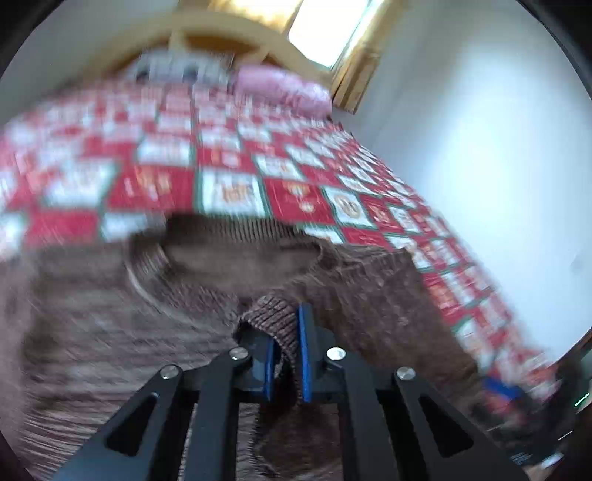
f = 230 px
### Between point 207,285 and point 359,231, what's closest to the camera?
point 207,285

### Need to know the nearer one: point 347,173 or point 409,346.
point 409,346

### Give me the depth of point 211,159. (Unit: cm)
31.0

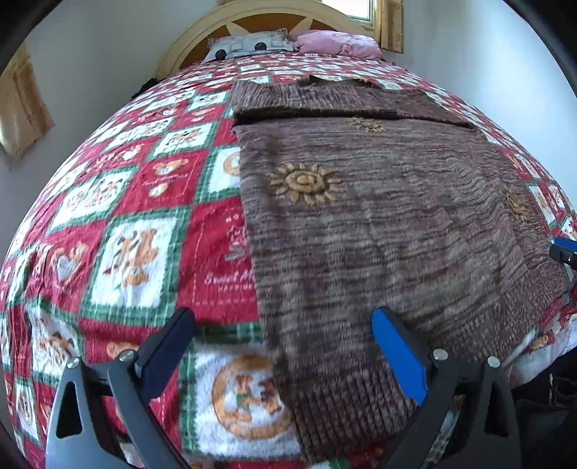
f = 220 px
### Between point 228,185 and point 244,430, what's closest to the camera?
point 244,430

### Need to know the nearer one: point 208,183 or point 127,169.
point 208,183

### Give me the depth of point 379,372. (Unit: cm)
9.3

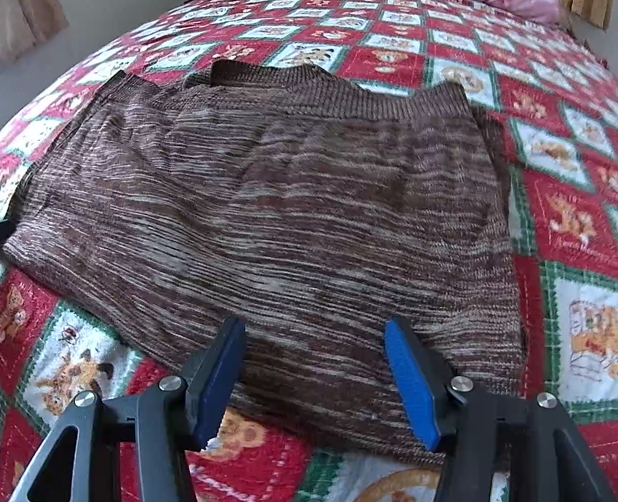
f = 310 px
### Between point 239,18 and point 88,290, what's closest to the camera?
point 88,290

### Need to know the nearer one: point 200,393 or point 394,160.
point 200,393

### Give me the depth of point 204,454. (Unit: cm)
10.0

